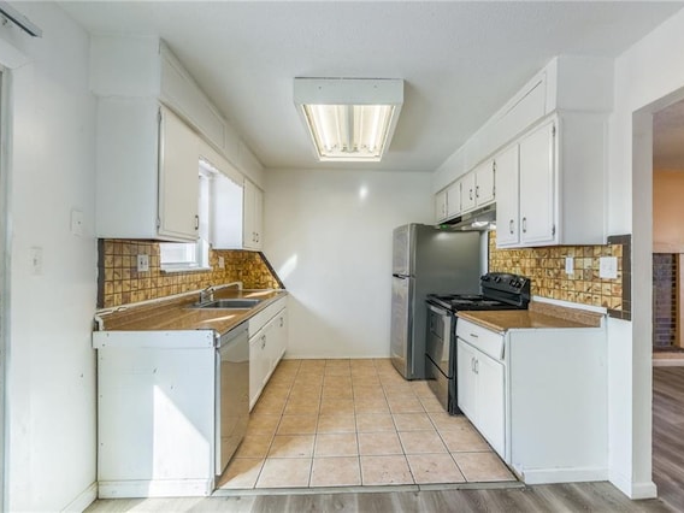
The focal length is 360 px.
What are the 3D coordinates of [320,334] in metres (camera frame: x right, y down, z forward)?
(-0.25, 0.96, 4.42)

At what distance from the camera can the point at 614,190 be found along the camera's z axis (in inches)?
77.5

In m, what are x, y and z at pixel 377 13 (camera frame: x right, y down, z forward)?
(0.16, -1.09, 1.60)

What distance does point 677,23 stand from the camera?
157cm

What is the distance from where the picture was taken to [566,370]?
2024mm

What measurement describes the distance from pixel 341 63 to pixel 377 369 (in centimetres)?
313

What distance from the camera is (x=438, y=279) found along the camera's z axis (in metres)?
3.70

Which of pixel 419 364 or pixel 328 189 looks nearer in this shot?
pixel 419 364

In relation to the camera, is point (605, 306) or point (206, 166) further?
point (206, 166)

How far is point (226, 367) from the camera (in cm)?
204

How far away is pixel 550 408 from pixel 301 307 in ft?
9.66

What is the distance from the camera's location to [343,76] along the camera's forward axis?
2.16 meters

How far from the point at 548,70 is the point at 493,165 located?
33.2 inches

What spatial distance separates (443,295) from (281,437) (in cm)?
204

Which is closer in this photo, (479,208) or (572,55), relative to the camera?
(572,55)

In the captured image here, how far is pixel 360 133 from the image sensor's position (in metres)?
2.86

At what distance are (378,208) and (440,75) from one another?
7.83 feet

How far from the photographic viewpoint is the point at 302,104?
2.20 m

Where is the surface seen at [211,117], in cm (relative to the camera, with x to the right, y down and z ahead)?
(-92, -98, 256)

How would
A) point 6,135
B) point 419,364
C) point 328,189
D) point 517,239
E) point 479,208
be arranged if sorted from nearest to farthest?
point 6,135
point 517,239
point 479,208
point 419,364
point 328,189

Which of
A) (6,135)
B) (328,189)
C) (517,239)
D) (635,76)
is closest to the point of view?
(6,135)

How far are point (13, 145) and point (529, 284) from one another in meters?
3.23

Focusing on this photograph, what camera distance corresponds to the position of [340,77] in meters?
2.17
